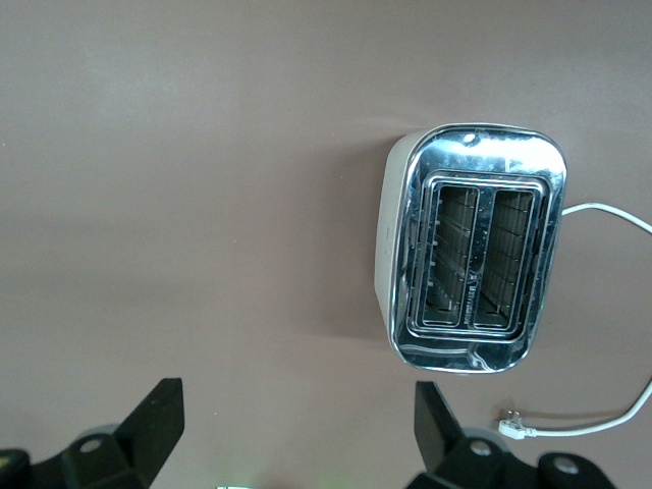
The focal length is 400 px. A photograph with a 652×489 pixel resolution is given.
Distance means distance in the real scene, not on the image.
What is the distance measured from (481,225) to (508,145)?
7.6 centimetres

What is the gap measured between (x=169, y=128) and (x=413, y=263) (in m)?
0.372

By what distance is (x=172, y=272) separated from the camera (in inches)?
22.63

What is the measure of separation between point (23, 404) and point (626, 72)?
1.007 meters

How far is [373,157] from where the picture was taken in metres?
0.534

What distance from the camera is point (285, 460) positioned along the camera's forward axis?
0.650m

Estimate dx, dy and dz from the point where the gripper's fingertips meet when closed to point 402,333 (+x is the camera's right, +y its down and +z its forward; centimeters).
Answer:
(8.7, 2.9, 23.8)

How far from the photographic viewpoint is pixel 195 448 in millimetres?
646

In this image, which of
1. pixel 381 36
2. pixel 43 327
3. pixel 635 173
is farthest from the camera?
pixel 43 327

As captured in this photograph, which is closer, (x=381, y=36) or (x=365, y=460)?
(x=381, y=36)

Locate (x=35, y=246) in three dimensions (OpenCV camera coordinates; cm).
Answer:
(-42.7, 0.0, 56.7)

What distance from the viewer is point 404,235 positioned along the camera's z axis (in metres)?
0.377

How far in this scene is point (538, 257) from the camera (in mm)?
377

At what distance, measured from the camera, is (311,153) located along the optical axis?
53.4cm

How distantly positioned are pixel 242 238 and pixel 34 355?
38.5 cm

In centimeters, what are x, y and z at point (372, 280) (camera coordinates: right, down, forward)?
(6.4, 5.0, 57.5)

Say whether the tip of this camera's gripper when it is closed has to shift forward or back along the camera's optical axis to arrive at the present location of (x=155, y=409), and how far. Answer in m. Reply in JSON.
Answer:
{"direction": "back", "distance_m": 0.037}

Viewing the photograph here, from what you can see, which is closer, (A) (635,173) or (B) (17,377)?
(A) (635,173)

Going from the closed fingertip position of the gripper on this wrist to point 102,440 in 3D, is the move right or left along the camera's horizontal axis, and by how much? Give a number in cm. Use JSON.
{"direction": "left", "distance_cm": 5.4}

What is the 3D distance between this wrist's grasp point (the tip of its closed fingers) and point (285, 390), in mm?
488

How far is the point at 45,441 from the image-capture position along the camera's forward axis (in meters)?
0.645

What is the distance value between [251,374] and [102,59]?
48.7 centimetres

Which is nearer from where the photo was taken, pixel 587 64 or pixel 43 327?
pixel 587 64

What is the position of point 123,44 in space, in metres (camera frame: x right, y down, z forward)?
(-0.264, -0.261, 0.503)

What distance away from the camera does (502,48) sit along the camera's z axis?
502 millimetres

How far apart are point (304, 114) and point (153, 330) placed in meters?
0.390

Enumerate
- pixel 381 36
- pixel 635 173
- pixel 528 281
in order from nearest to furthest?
pixel 528 281, pixel 381 36, pixel 635 173
